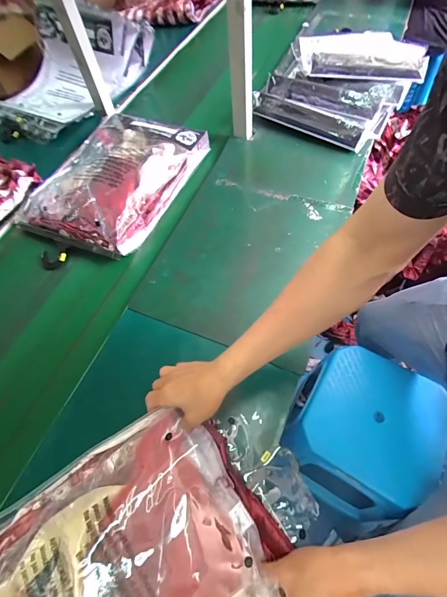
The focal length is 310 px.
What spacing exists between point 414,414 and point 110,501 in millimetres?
665

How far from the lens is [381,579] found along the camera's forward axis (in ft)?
1.010

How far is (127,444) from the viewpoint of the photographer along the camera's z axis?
16.49 inches

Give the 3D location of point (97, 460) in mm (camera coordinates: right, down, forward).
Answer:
(-169, 217, 416)

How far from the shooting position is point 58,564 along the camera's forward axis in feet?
1.109

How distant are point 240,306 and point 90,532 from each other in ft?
1.266

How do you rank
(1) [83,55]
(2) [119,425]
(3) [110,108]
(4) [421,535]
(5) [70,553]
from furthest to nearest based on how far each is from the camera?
(3) [110,108] → (1) [83,55] → (2) [119,425] → (5) [70,553] → (4) [421,535]

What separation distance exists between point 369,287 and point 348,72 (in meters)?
0.755

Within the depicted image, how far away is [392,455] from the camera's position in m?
0.680

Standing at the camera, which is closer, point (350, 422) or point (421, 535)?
point (421, 535)

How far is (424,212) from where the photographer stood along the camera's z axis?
28.5 centimetres

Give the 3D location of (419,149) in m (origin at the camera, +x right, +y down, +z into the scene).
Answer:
(0.165, -0.125, 0.261)

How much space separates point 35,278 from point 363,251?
2.146 feet

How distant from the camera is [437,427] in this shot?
0.687 m

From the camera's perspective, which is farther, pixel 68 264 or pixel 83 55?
pixel 83 55

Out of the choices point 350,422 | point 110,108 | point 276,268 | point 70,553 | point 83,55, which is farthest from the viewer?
point 110,108

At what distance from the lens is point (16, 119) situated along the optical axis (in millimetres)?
907

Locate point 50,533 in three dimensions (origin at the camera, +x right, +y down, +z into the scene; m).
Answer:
(-0.202, 0.275, 0.364)

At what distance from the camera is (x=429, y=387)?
2.383 feet

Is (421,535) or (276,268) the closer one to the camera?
(421,535)

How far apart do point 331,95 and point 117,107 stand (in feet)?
2.116

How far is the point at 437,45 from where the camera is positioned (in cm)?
122.6

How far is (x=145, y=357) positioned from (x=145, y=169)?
430mm
